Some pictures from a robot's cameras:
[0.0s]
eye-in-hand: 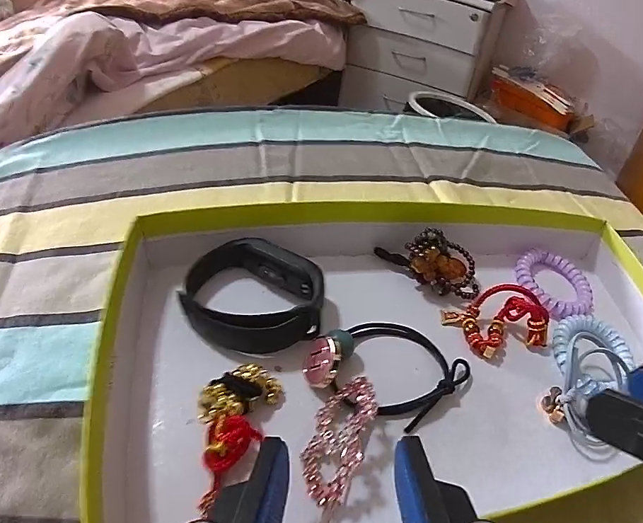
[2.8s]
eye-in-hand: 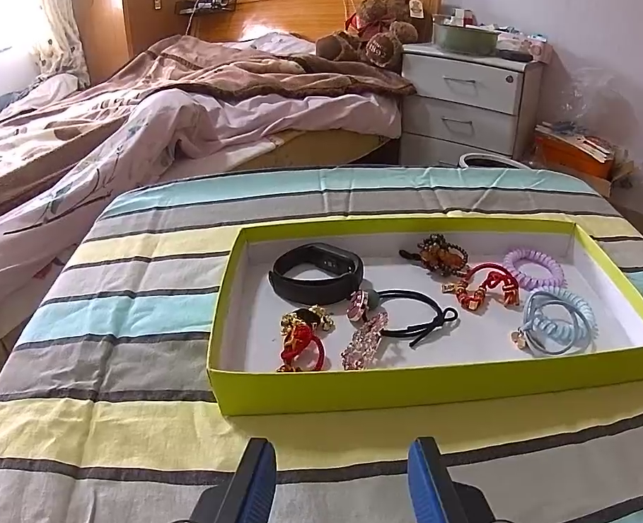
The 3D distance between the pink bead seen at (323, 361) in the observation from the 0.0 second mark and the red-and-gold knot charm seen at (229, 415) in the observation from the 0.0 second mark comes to 4.2cm.
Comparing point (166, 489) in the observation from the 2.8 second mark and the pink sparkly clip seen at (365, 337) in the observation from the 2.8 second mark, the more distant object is the pink sparkly clip seen at (365, 337) in the observation from the 2.8 second mark.
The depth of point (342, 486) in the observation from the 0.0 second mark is 13.9cm.
